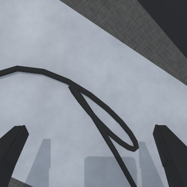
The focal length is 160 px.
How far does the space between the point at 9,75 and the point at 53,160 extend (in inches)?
4.35

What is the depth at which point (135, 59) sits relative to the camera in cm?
20.7

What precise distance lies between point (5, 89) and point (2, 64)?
1.15 inches

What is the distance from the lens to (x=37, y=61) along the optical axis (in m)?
0.188

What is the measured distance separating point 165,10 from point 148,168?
0.605m

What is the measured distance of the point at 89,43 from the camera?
0.198 m

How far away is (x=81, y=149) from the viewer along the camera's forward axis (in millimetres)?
193

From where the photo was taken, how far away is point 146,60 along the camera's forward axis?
20.9 centimetres

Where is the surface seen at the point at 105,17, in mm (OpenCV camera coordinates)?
(15, -97, 202)

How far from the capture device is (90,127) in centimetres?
19.5

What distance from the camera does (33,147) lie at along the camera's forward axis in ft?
0.606

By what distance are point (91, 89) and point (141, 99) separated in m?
0.068

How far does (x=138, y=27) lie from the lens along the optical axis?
0.209m

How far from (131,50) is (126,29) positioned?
0.093 feet

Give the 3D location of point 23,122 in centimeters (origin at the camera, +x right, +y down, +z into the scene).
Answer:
(-7.9, 3.2, 18.4)

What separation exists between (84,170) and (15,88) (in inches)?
4.94

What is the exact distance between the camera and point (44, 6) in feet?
0.624

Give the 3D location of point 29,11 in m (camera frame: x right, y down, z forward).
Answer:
(-0.074, -0.096, 0.188)
